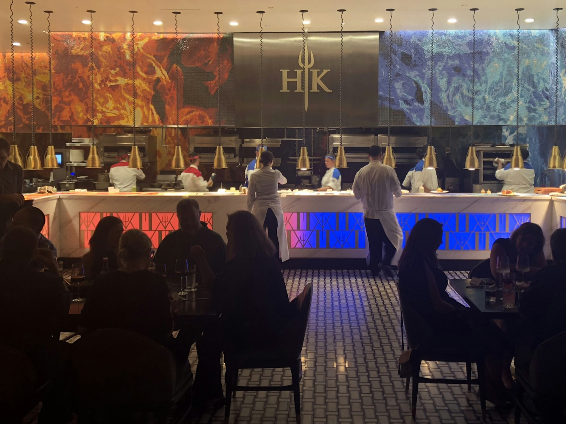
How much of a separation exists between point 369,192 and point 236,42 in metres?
3.37

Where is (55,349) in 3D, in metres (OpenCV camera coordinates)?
(-1.29, 0.78, 3.35)

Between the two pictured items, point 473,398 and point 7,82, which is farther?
point 7,82

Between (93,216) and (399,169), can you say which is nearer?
(93,216)

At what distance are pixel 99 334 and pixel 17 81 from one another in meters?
10.6

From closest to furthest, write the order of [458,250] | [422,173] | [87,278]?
[87,278]
[458,250]
[422,173]

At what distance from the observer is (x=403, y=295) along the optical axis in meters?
3.86

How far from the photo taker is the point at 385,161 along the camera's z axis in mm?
8072

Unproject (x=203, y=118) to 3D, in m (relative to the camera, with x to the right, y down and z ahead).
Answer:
(-1.32, -1.56, 9.75)

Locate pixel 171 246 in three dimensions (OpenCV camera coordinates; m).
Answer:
(-0.87, 0.27, 4.57)

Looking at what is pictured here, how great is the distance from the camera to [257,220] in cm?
372

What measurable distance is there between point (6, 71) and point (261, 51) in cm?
575

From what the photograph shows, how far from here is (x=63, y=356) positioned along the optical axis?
352 cm

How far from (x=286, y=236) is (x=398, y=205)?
1760mm

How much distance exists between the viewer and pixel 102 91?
9.72 meters

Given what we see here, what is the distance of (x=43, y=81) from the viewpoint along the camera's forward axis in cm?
1181

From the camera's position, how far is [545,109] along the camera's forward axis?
9.45 m

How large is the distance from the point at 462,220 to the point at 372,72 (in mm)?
2763

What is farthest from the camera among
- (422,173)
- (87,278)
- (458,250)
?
(422,173)

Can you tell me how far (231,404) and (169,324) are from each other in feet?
4.14

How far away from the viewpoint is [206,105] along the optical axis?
9.72 meters

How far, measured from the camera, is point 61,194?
8.95 meters
